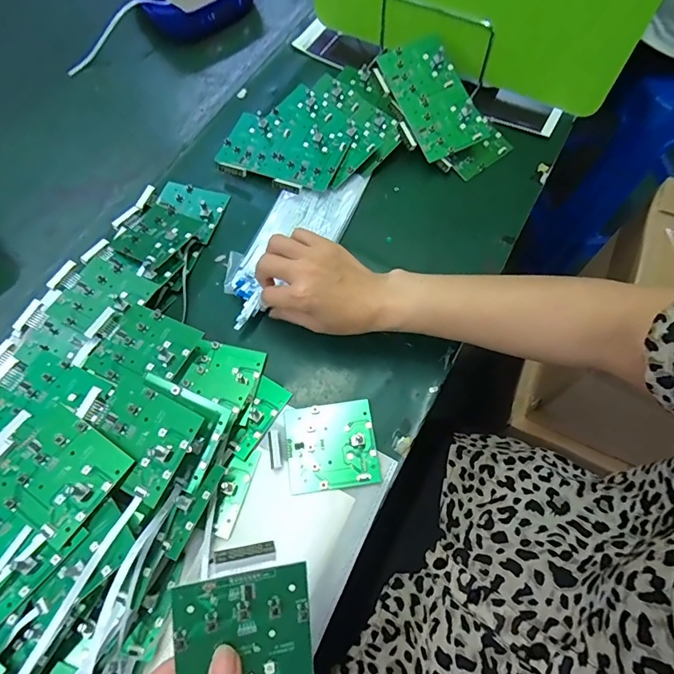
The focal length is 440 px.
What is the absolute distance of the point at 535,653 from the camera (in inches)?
11.44

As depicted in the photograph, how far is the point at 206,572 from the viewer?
0.357 meters

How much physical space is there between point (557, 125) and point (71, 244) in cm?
60.5

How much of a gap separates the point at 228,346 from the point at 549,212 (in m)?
1.058

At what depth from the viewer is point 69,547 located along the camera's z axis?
1.051 ft

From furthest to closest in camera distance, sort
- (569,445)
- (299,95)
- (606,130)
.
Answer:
(606,130), (569,445), (299,95)

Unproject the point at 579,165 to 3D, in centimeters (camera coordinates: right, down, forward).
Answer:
(58.2, -41.1, 106.3)

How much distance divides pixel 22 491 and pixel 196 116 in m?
0.497

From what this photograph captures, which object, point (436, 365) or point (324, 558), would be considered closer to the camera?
point (324, 558)

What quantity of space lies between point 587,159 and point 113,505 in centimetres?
117.2

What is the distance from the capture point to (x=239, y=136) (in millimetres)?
558

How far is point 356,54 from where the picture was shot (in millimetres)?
669

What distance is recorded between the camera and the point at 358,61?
676 mm

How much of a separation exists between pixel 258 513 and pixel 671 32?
108.7cm

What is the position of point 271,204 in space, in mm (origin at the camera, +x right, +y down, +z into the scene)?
(-76, -156, 519)

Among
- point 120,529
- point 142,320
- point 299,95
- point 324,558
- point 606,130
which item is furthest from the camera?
point 606,130

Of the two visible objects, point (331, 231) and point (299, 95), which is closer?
point (331, 231)

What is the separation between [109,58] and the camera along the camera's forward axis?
2.207 feet

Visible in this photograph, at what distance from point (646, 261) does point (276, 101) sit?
22.62 inches

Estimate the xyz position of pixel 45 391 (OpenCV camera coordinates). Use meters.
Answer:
(-0.255, 0.048, 0.388)

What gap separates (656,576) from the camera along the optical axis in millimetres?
236

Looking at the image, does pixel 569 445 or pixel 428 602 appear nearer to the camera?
pixel 428 602

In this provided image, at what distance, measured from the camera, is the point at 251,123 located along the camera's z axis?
56.1 cm
